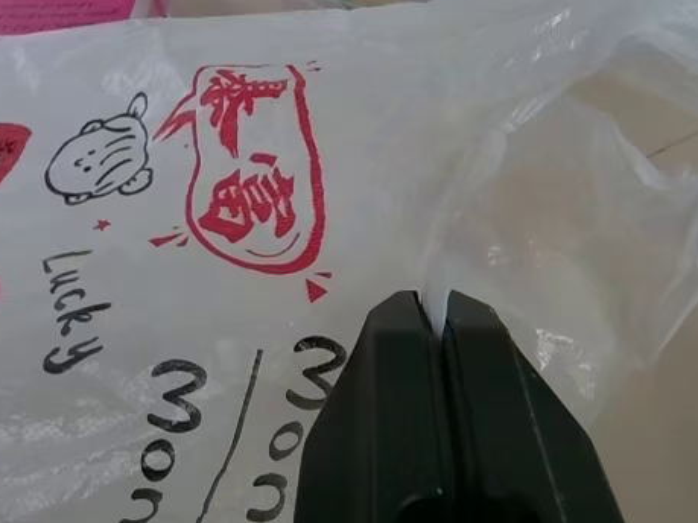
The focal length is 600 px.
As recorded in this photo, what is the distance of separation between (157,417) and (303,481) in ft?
0.166

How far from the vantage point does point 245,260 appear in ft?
0.408

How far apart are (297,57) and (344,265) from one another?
65mm

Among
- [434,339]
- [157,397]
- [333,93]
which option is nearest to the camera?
[434,339]

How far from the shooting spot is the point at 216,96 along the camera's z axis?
15.0 cm

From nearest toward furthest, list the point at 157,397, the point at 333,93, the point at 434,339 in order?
the point at 434,339
the point at 157,397
the point at 333,93

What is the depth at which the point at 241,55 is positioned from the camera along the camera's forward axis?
0.159m

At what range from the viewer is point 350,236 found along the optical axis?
122 mm

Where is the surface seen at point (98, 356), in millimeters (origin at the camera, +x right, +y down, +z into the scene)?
(-47, 18, 114)

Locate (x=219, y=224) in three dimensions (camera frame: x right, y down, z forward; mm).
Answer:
(-27, -8, 130)

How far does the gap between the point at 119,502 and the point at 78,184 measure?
0.079 m

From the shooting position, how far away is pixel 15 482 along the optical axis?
4.03 inches

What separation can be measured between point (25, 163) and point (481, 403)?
0.443 feet

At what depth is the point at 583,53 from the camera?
0.116 metres

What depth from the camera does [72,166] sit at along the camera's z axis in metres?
0.149

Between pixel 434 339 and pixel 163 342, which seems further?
pixel 163 342

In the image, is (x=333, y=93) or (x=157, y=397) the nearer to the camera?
(x=157, y=397)

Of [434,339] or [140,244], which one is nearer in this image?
[434,339]

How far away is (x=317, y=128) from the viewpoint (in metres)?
0.139

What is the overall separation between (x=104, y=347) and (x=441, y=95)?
0.085 metres

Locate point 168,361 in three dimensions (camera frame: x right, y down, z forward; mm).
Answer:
(-33, 18, 112)

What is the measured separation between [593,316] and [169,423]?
0.082 meters

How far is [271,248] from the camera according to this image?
0.125 meters
